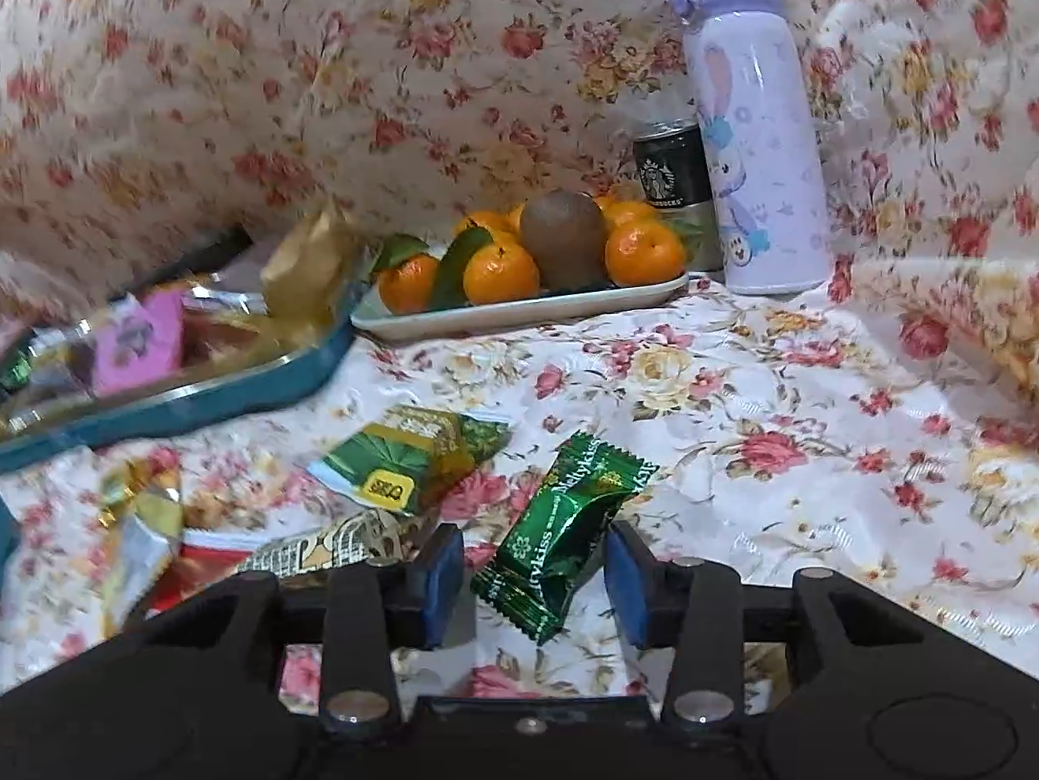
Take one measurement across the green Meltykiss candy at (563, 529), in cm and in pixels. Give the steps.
Physical size ≈ 5.3 cm
Edges: (509, 619), (614, 446)
Size in the image = √((614 - 509)² + (619 - 446)²) = 202 px
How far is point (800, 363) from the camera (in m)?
0.236
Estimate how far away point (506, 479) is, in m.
0.210
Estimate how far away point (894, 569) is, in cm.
13.8
